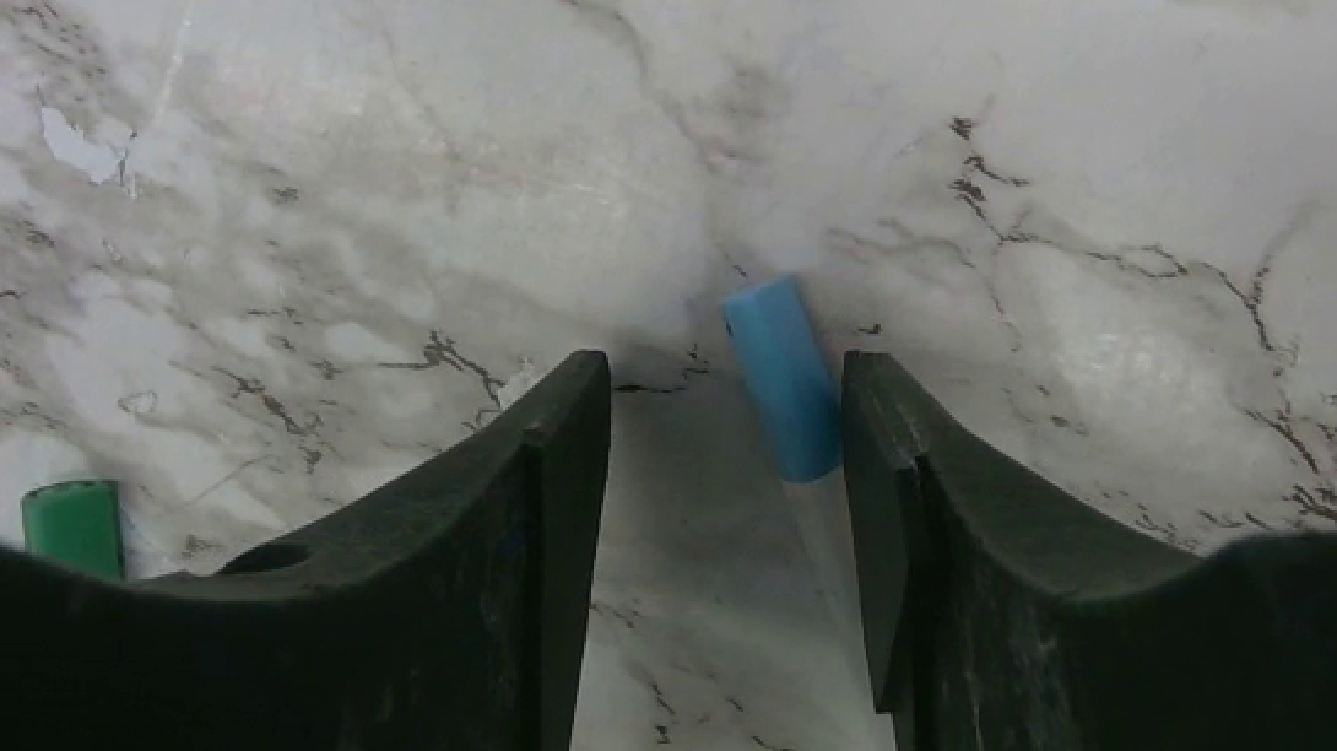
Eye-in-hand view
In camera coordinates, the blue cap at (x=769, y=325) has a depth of 15 cm.
